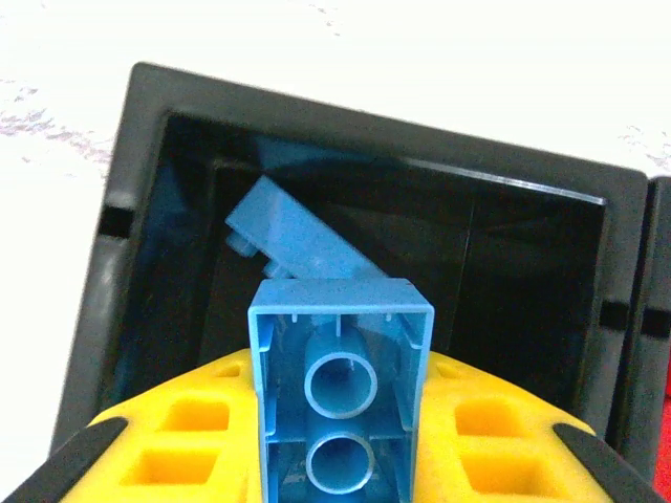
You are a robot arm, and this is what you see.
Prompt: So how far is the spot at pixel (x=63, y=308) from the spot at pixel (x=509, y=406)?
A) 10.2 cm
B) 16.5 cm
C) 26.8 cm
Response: B

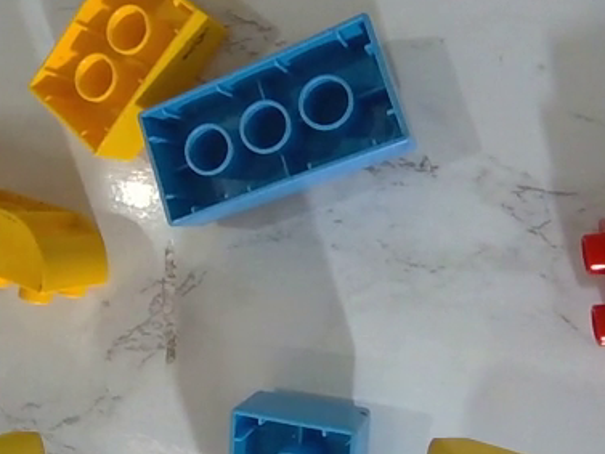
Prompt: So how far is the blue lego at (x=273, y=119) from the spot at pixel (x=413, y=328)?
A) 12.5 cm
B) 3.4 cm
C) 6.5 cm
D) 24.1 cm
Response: C

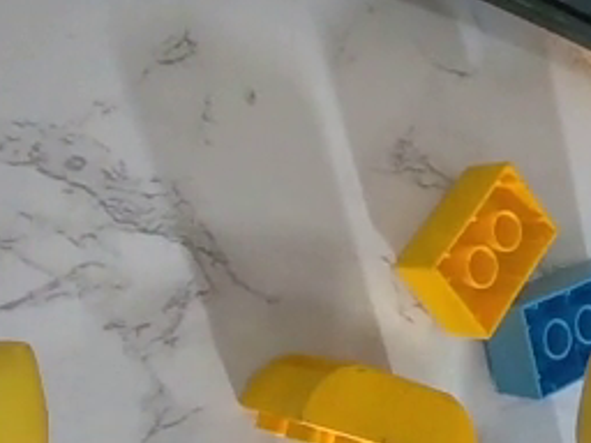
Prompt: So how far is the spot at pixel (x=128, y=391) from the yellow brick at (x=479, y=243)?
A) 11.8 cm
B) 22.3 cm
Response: A

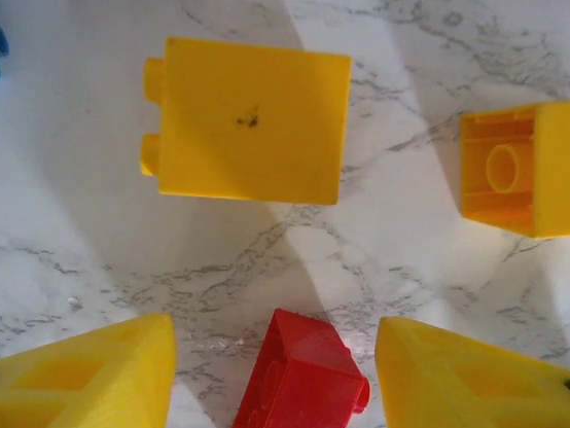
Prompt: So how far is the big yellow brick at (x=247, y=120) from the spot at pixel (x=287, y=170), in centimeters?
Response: 1.3 cm

